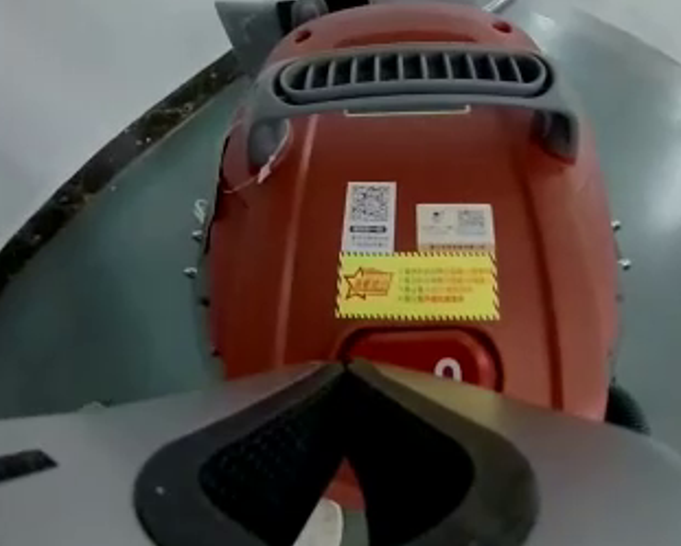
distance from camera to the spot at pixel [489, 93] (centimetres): 10.8
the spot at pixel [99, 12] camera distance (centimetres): 44.5
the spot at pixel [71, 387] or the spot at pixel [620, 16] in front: spot at pixel [71, 387]
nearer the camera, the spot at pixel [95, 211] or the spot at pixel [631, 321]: spot at pixel [631, 321]
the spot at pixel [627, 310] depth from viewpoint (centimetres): 46.5
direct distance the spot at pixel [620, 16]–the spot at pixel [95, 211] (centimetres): 236.8
